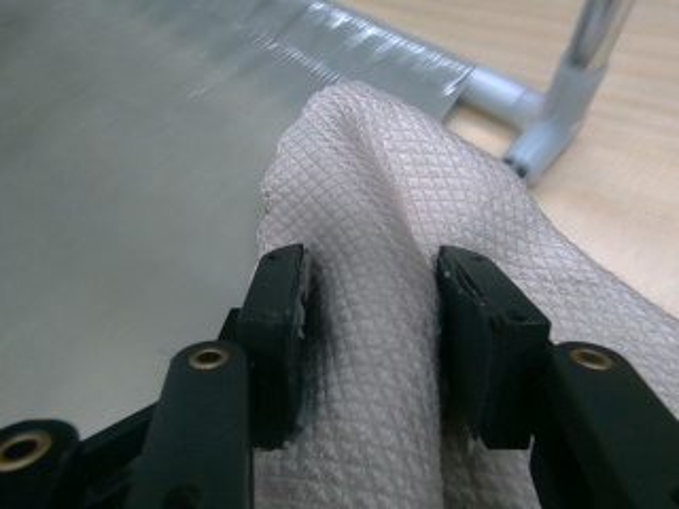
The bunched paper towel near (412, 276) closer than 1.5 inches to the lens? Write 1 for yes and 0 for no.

0

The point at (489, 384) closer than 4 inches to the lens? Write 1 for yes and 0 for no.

1

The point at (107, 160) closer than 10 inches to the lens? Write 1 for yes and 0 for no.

1

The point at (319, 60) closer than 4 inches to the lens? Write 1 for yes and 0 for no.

0

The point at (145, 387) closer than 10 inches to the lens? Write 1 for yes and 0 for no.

1

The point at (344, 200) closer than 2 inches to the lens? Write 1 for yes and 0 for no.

0

